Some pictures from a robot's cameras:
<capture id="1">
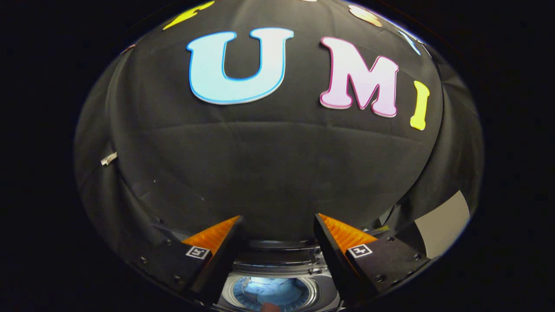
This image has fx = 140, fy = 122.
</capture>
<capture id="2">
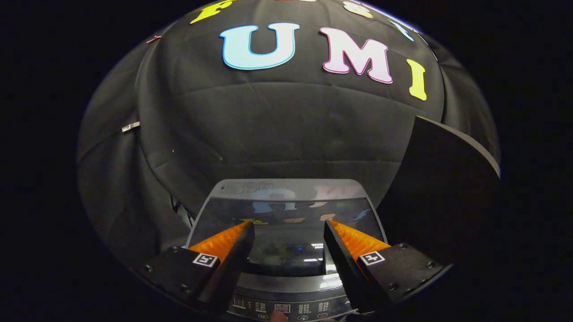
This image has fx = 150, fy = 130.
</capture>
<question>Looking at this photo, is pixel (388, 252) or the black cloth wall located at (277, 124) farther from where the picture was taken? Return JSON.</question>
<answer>{"estimate": "black cloth wall located at (277, 124)"}</answer>
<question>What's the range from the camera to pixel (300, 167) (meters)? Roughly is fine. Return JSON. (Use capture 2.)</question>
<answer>{"estimate_m": 0.52}</answer>
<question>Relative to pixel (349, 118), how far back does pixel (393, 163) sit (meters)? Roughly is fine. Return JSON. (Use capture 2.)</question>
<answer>{"estimate_m": 0.12}</answer>
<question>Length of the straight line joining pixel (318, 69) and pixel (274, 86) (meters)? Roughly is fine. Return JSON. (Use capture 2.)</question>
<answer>{"estimate_m": 0.15}</answer>
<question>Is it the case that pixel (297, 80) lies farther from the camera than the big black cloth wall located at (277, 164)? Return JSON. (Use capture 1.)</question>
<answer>{"estimate": false}</answer>
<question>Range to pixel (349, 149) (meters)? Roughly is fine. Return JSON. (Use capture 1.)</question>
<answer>{"estimate_m": 0.49}</answer>
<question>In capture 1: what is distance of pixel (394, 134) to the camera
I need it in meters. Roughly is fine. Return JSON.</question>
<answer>{"estimate_m": 0.47}</answer>
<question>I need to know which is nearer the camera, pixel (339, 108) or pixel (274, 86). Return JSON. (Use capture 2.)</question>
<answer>{"estimate": "pixel (274, 86)"}</answer>
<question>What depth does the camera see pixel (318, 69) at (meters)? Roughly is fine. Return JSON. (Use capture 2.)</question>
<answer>{"estimate_m": 0.34}</answer>
